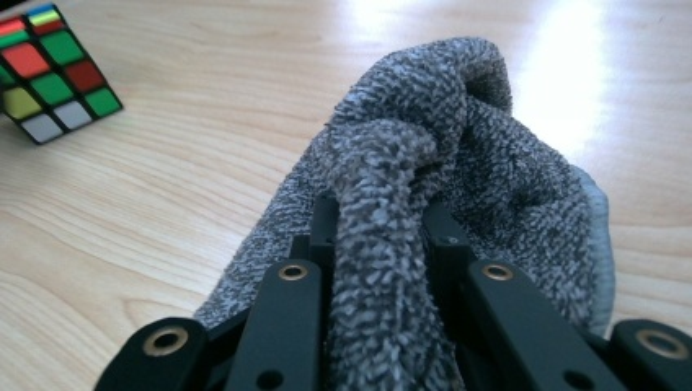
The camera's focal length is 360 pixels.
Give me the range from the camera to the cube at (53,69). Around 20.9 cm
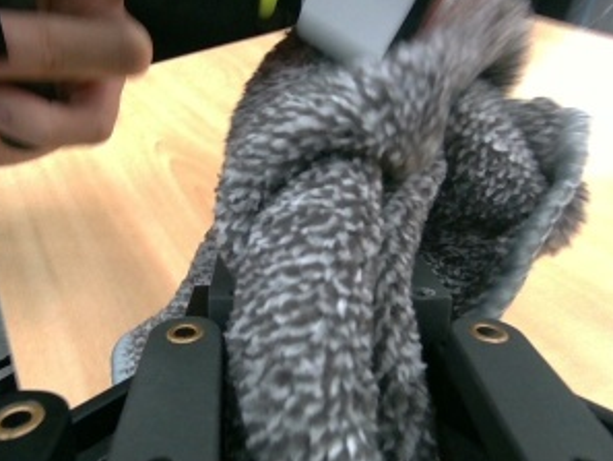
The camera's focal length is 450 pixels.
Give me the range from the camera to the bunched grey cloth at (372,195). Around 7.8 cm
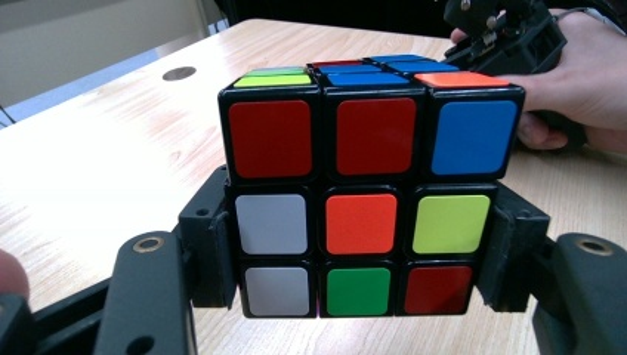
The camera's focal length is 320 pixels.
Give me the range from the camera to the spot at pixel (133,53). Around 154.0 cm
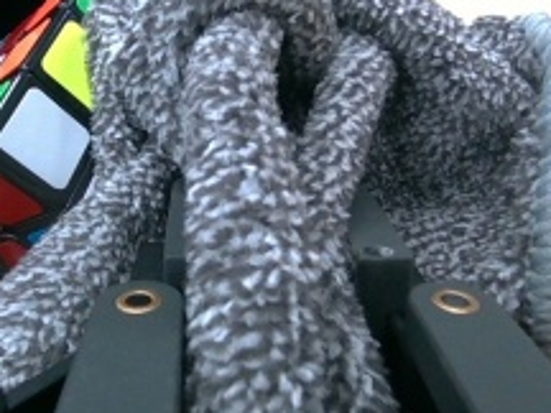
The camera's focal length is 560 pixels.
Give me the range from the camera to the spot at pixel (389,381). Around 7.6 cm
